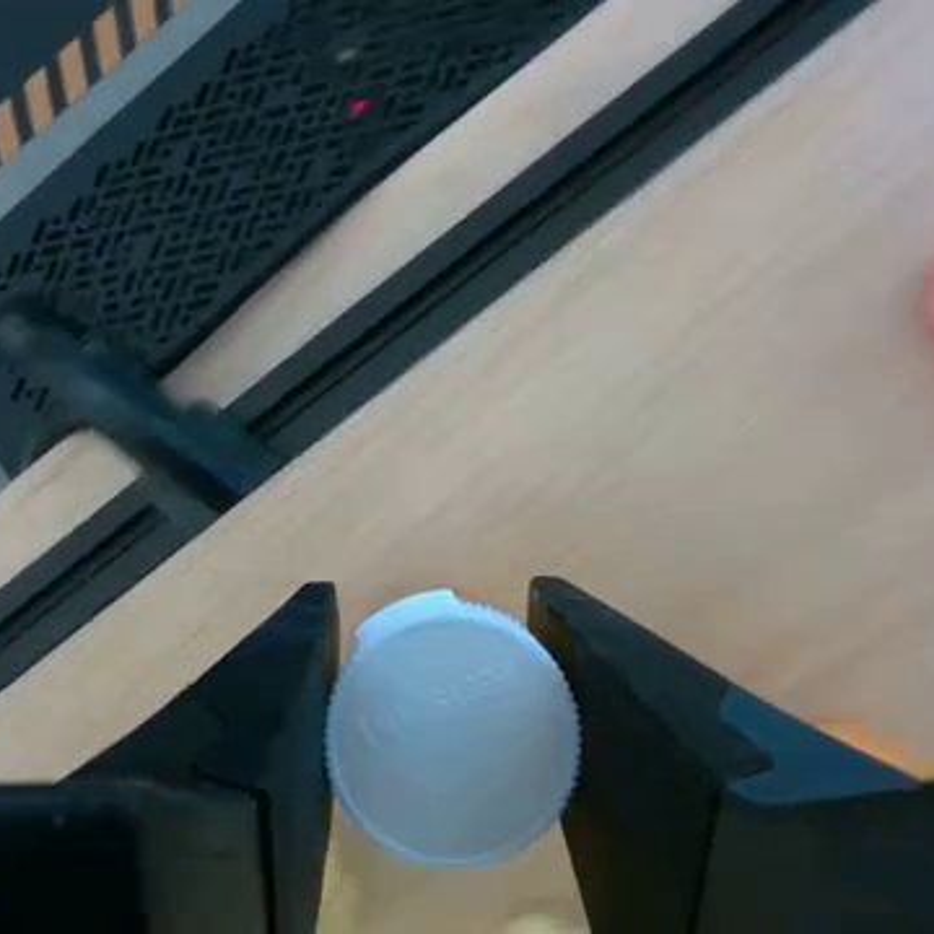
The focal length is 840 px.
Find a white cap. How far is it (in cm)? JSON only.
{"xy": [455, 717], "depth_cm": 8.5}
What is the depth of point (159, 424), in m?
0.178
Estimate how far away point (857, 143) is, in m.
0.142
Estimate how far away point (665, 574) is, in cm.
14.4
